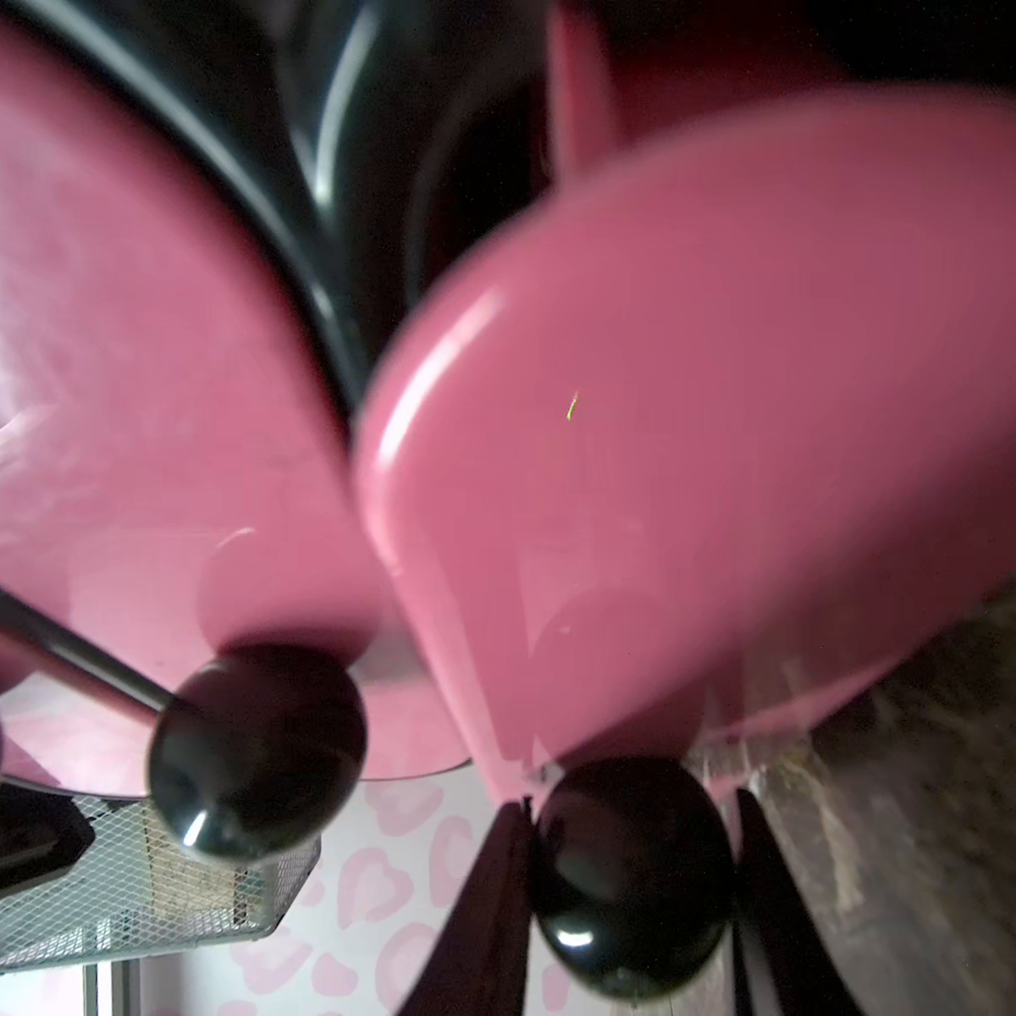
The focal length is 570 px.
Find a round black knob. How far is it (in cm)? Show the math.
Pixel: (632, 886)
Endpoints: (531, 880), (732, 880)
Size in the image = 732 - 531 = 201 px
Physical size ≈ 2.7 cm
Distance from the camera = focal length × physical size / size in the image = 570 × 2.7 / 201 = 7.7 cm
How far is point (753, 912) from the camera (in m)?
0.069
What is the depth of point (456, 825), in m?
0.486
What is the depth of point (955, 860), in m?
0.069
